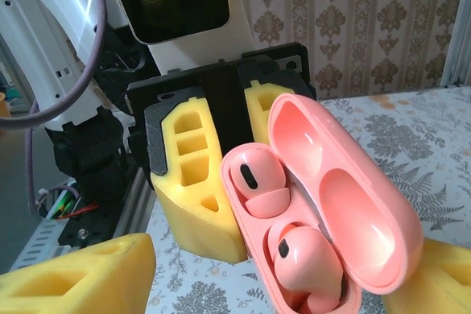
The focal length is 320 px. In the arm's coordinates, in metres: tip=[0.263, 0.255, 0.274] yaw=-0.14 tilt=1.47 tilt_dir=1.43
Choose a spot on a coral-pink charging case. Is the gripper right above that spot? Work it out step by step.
Coral-pink charging case: pixel (373, 224)
Spot straight below the gripper: (263, 246)
Gap right in the picture ≈ 0.027 m
Gap up in the picture ≈ -0.012 m, ignoring height (the point only appears above the landing spot because of the viewpoint)
Picture right, in the arm's axes = (cos(yaw), sin(yaw)) = (cos(-0.14), sin(-0.14)) = (0.990, -0.140)
Picture up, in the arm's axes = (-sin(yaw), cos(yaw)) = (0.140, 0.990)
Move = gap right * picture right + gap up * picture up = 0.027 * (0.990, -0.140) + (-0.012) * (0.140, 0.990) = (0.025, -0.016) m
New position = tip + move = (0.263, 0.255) + (0.025, -0.016) = (0.288, 0.239) m
Distance to move = sqrt(0.025^2 + (-0.016)^2) = 0.030 m
Lined up (within 0.02 m)? 0.030 >= 0.02, so no
